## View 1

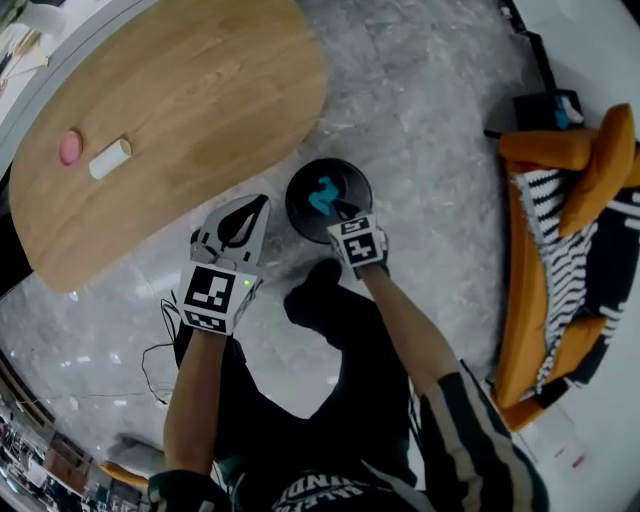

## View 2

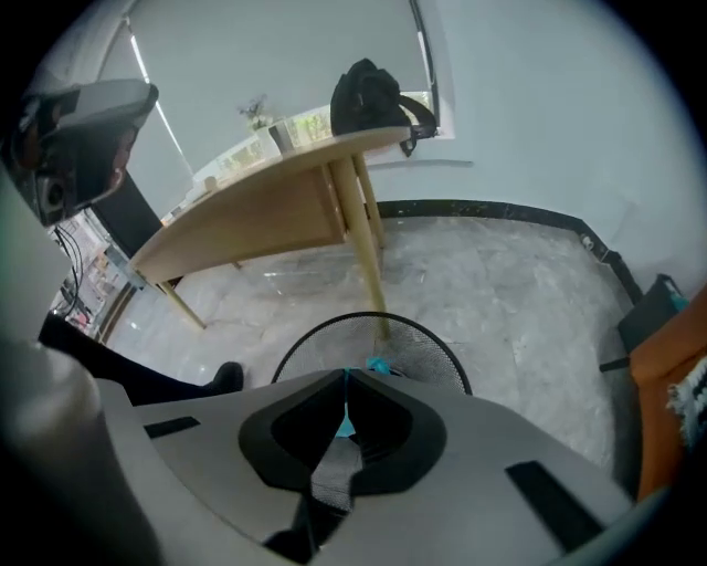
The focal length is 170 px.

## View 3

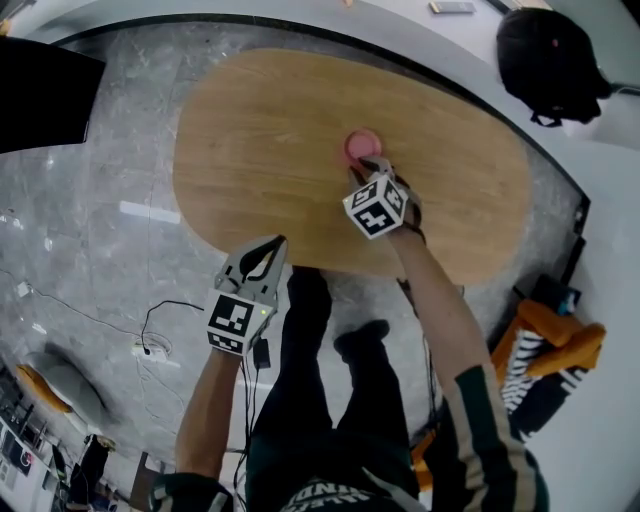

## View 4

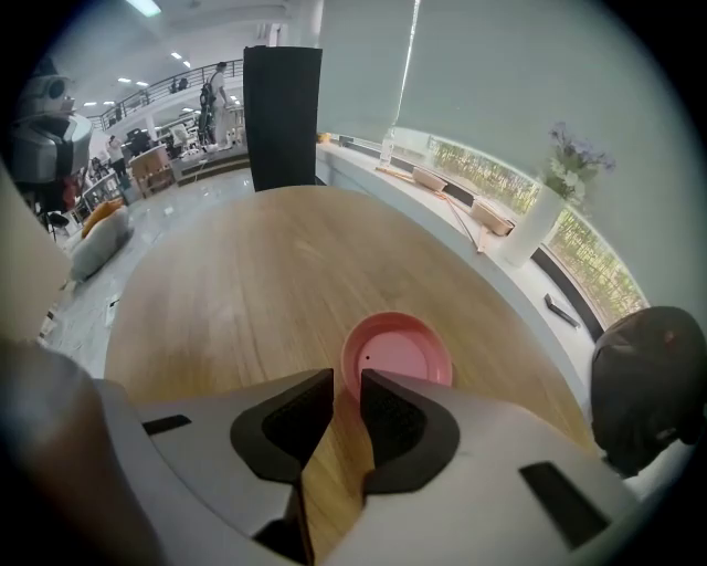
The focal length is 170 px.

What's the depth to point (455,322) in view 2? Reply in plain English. From the lens, point (455,322) in view 2 is about 0.436 metres away.
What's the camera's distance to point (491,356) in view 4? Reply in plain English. Relative to the camera, point (491,356) in view 4 sits at a depth of 0.134 metres.
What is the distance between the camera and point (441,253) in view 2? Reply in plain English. The depth of point (441,253) in view 2 is 0.619 metres.
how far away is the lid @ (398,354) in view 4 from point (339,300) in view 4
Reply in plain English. The estimated distance from the lid @ (398,354) in view 4 to point (339,300) in view 4 is 0.073 metres.
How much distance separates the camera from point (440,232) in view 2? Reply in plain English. Measured from the camera, point (440,232) in view 2 is 0.704 metres away.
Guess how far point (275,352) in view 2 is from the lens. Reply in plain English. From the lens, point (275,352) in view 2 is about 0.511 metres away.
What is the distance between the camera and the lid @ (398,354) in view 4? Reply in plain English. Judging by eye, the lid @ (398,354) in view 4 is 0.127 metres from the camera.
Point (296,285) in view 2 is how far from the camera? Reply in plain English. From where the picture was taken, point (296,285) in view 2 is about 0.689 metres away.
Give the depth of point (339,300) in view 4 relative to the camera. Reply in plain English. Looking through the camera, point (339,300) in view 4 is about 0.162 metres away.
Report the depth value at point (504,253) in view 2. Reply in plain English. The camera is separated from point (504,253) in view 2 by 0.546 metres.
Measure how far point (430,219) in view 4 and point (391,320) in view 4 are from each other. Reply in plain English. The real-world distance between point (430,219) in view 4 and point (391,320) in view 4 is approximately 0.524 metres.
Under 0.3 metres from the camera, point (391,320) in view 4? yes
